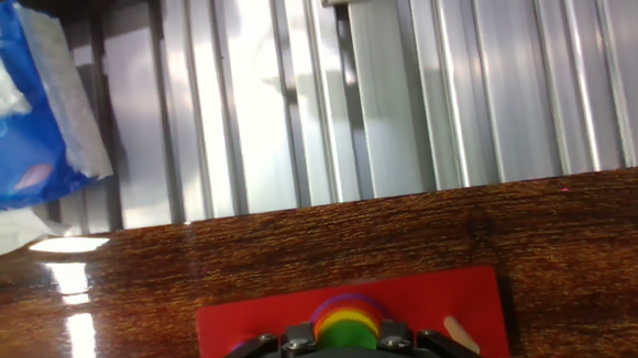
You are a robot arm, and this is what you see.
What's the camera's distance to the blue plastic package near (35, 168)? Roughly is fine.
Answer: Approximately 25 cm.
